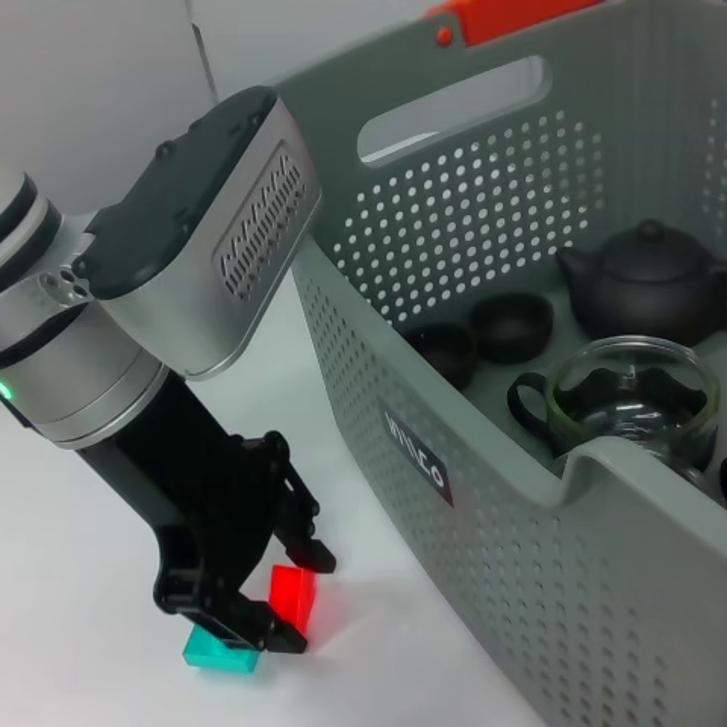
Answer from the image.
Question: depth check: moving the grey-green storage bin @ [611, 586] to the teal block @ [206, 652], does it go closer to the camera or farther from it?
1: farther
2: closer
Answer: 1

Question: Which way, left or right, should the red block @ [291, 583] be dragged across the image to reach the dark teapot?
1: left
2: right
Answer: 2

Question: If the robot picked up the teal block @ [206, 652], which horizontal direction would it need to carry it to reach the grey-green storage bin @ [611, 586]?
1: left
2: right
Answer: 2

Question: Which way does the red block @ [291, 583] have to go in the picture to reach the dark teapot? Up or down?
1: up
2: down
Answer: 1

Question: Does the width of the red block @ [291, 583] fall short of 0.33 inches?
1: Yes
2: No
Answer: 2

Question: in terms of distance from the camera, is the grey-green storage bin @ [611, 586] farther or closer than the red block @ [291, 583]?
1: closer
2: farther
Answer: 1

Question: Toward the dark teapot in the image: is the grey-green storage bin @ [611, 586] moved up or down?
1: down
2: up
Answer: 2

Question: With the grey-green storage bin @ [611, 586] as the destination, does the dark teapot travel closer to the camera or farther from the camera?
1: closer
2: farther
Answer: 1

